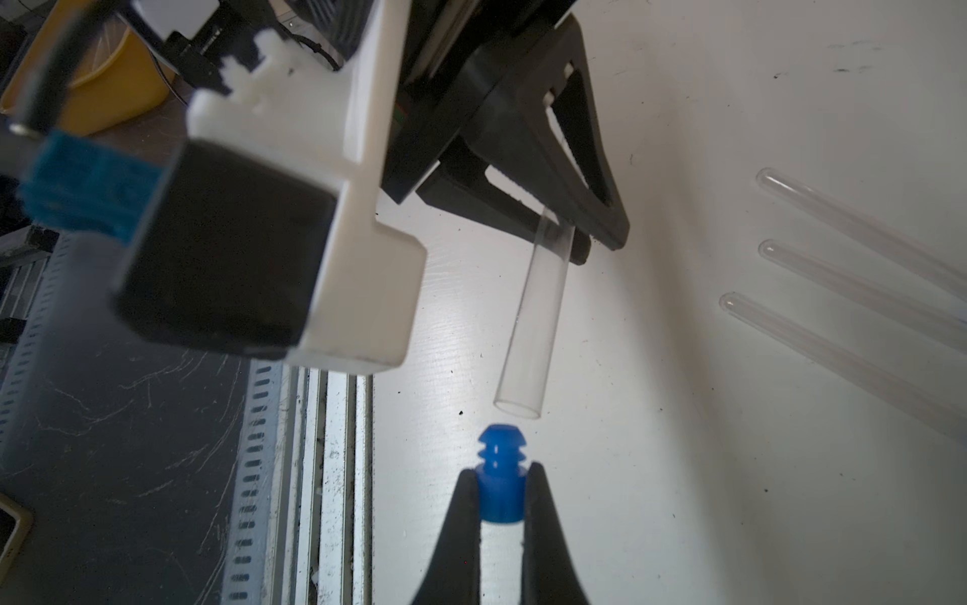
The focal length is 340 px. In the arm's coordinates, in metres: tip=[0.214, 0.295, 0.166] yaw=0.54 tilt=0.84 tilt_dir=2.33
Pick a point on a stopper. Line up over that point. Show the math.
Stopper: at (499, 472)
Going straight down, the gripper lands at: (493, 489)
Offset right in the picture ≈ 0.004 m
Offset up in the picture ≈ 0.005 m
Picture right, in the arm's axes = (cos(yaw), sin(yaw)) = (cos(0.54), sin(0.54)) = (0.858, 0.514)
Picture up, in the arm's axes = (-sin(yaw), cos(yaw)) = (-0.514, 0.858)
Move = offset right × picture right + offset up × picture up = 0.004 × (0.858, 0.514) + 0.005 × (-0.514, 0.858) = (0.001, 0.006) m
Goal = tip + move = (0.214, 0.295) + (0.001, 0.006) = (0.215, 0.301) m
Length of the move = √(0.001² + 0.006²) = 0.006 m
Lined up already (within 0.02 m)? 0.006 < 0.02, so yes
